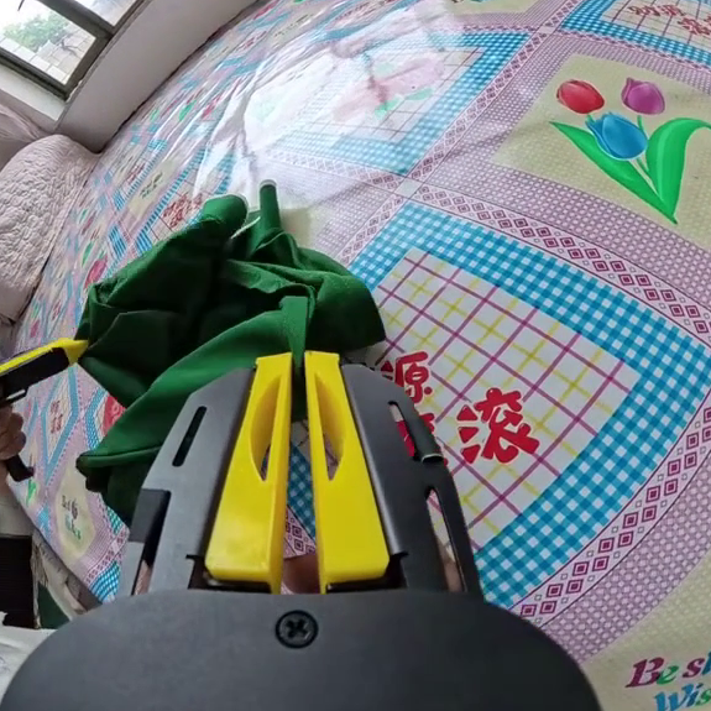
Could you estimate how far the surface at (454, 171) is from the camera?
Maybe 25.3 centimeters.
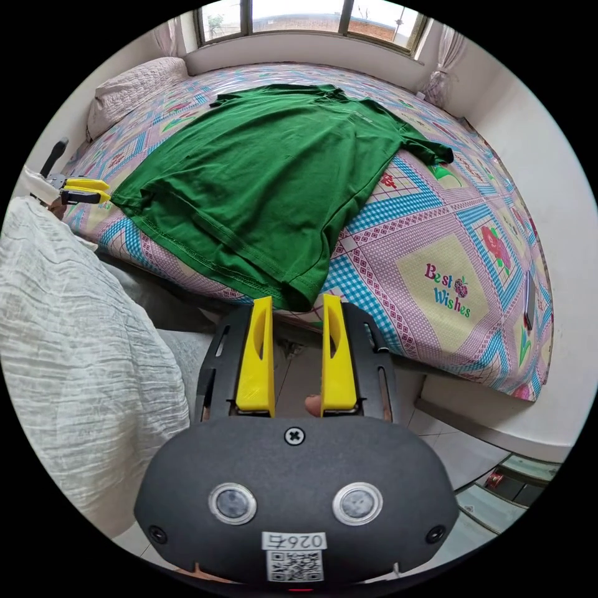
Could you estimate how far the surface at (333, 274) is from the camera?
Maybe 23.9 centimeters.
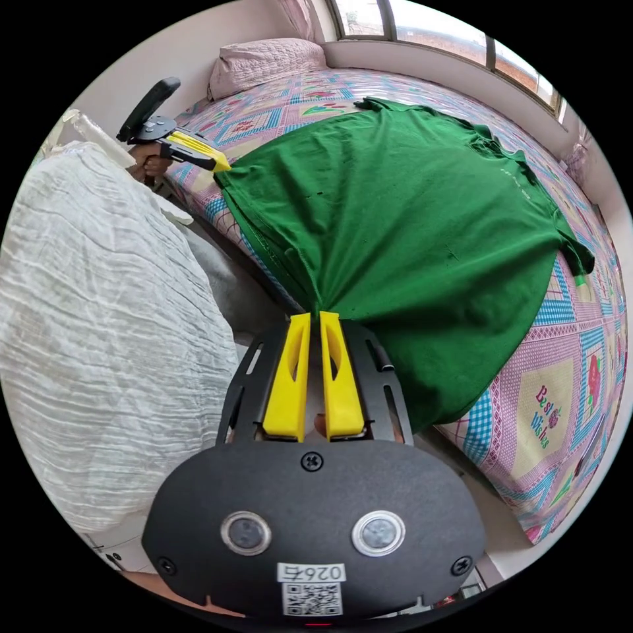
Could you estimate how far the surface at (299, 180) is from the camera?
Maybe 26.3 centimeters.
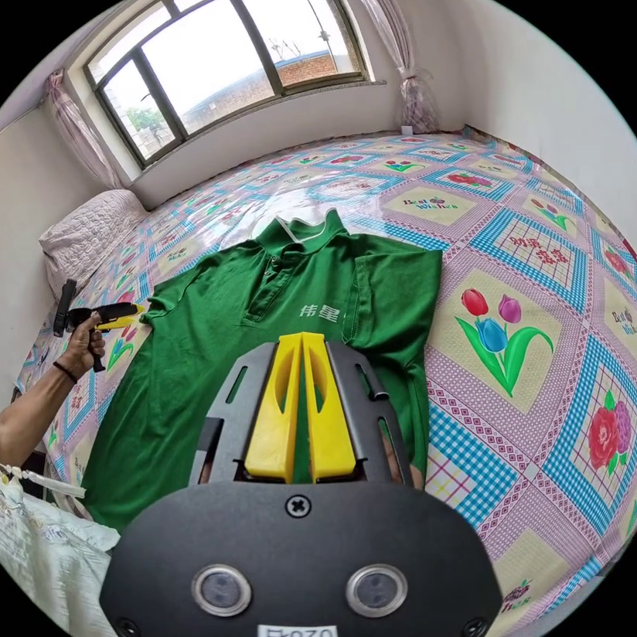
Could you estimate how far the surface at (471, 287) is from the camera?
Maybe 29.6 centimeters.
